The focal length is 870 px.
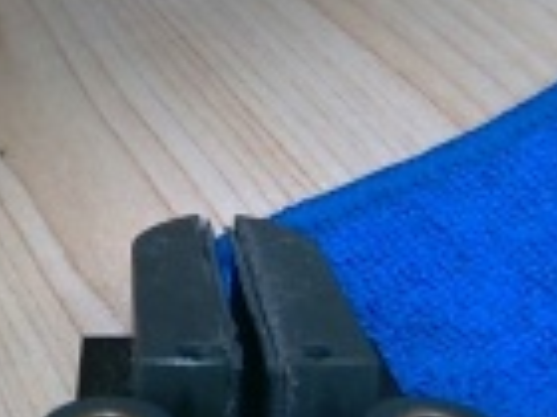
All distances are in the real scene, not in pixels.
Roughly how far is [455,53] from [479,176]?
0.091 ft

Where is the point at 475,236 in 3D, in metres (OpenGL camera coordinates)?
(0.029, -0.004, -0.139)

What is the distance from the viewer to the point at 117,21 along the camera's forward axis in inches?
6.76

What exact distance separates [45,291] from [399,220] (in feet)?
0.189

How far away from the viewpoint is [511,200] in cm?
14.6

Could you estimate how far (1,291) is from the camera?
13.7 cm

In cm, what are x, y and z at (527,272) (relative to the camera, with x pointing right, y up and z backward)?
(3.7, -1.0, -13.9)

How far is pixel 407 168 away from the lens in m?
0.150

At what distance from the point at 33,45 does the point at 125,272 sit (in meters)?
0.057

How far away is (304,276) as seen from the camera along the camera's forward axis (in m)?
0.095

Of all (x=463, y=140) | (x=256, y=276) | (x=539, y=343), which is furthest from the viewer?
(x=463, y=140)

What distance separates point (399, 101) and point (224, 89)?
3.1 centimetres

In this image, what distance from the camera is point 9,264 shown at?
0.460 ft

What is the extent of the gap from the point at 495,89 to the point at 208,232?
0.238ft

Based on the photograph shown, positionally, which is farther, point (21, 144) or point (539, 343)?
point (21, 144)

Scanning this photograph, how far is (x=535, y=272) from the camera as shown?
0.455 ft

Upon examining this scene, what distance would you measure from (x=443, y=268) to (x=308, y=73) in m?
0.053

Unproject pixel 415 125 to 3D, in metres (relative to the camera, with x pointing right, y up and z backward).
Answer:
(0.023, 0.014, -0.155)

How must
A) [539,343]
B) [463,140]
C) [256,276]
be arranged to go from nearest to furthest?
[256,276] → [539,343] → [463,140]

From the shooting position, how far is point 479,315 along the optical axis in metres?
0.122

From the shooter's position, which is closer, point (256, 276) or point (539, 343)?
point (256, 276)

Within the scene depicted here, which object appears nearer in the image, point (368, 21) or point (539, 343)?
point (539, 343)

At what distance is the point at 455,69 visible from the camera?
0.162 meters
